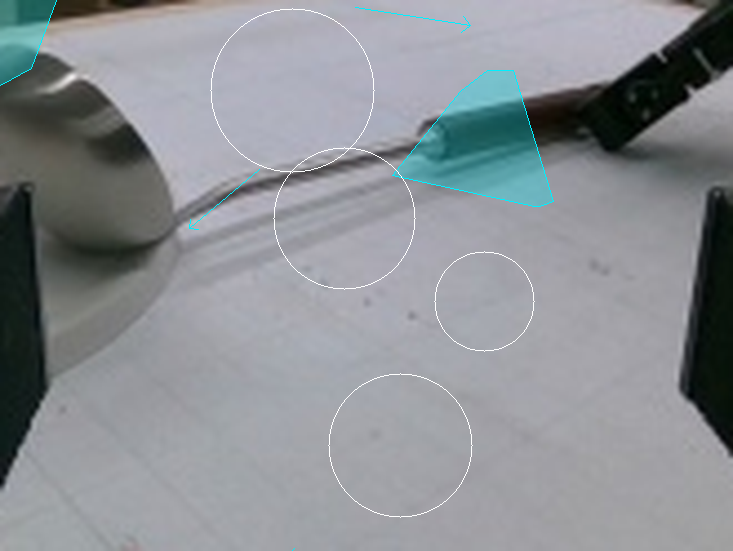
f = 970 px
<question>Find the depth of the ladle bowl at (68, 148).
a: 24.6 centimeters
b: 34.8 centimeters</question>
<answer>a</answer>
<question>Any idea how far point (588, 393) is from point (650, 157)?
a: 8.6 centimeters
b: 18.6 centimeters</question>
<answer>b</answer>
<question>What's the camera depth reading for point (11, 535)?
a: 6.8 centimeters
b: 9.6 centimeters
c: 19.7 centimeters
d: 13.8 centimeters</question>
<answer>c</answer>
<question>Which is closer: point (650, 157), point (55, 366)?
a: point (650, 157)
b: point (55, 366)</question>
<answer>b</answer>
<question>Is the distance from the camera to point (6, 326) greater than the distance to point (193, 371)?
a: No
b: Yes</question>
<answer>a</answer>
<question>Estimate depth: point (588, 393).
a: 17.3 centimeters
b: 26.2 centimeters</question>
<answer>b</answer>
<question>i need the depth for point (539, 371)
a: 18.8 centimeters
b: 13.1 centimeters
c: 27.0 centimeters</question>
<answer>c</answer>
